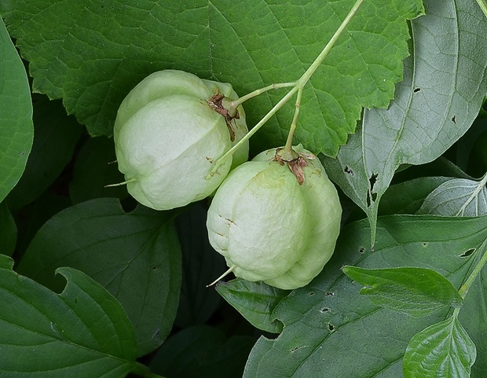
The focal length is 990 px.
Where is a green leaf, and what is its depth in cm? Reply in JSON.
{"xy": [115, 261], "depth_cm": 26.8}
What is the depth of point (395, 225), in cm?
24.0
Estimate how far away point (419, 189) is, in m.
0.250
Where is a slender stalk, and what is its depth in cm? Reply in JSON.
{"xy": [251, 132], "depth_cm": 21.2}
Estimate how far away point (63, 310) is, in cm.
23.8
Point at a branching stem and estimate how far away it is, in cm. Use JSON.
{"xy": [259, 92], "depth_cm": 21.8}
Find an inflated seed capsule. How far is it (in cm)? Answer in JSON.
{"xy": [276, 219], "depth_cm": 21.6}
